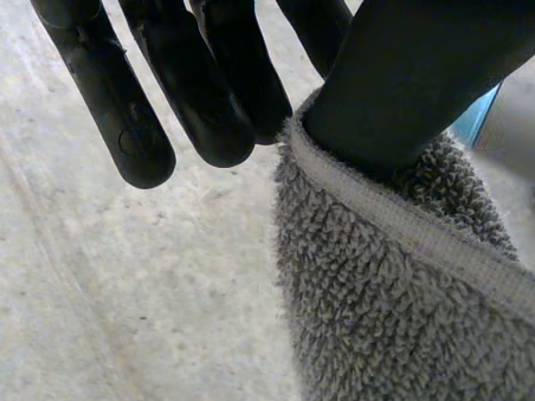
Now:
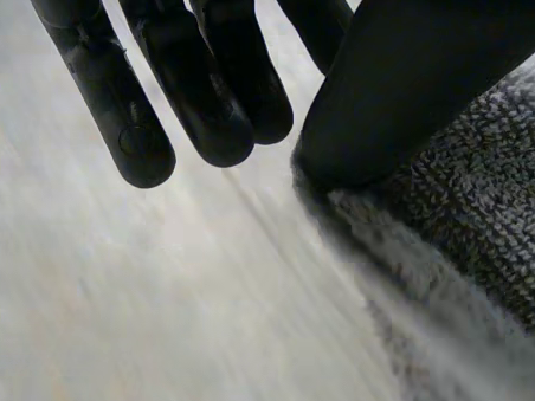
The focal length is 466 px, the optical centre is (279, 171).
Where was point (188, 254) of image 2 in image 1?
out of view
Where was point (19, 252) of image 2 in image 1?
out of view
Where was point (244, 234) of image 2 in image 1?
[4, 209]
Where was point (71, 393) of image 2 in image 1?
out of view
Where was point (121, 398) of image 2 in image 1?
out of view
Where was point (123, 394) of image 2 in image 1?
out of view
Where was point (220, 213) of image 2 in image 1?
out of view
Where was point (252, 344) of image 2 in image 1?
out of view
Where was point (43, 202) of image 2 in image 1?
out of view
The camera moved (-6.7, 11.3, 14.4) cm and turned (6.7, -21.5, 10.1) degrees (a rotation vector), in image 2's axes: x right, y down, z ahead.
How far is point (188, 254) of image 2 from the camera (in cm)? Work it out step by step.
Match in image 1: out of view, so can't triangulate
Estimated depth ≈ 68.2 cm
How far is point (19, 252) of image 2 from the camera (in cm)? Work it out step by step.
Match in image 1: out of view, so can't triangulate
Estimated depth ≈ 68.5 cm
